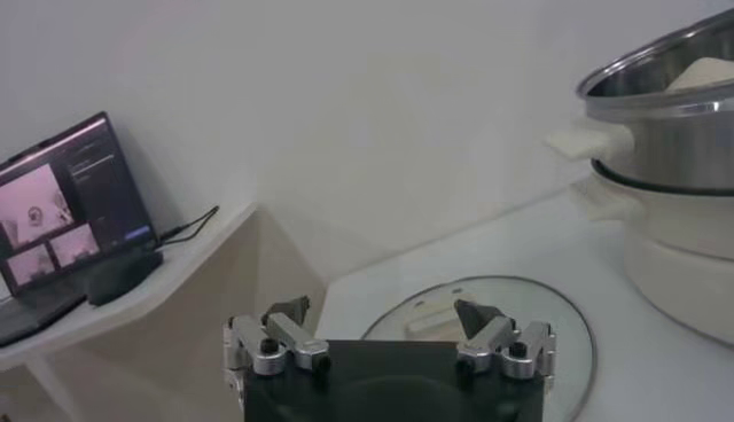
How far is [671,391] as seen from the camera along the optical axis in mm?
297

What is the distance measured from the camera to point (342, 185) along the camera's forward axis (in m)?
0.68

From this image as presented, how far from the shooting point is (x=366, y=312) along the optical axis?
578mm

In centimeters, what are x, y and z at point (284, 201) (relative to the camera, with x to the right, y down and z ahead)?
(-15.6, -2.1, 70.3)

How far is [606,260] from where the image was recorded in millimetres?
458

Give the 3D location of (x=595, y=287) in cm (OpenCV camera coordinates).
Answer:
(26.0, 8.5, 42.8)

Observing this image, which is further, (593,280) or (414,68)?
(414,68)

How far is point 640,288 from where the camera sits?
0.38m

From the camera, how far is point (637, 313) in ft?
1.23

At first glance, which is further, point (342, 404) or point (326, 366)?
point (326, 366)

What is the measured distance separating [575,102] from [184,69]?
649mm

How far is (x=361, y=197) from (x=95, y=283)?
0.41m

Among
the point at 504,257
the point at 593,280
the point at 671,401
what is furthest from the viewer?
the point at 504,257

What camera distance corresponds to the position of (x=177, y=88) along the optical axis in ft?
2.12

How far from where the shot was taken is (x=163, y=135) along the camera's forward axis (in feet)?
2.21

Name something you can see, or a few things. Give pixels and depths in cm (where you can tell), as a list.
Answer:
- laptop [69,206]: 67.6 cm
- steamer [677,127]: 25.0 cm
- cover [551,321]

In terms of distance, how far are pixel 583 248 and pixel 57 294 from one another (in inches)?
30.36

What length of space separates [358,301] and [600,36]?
1.815 feet
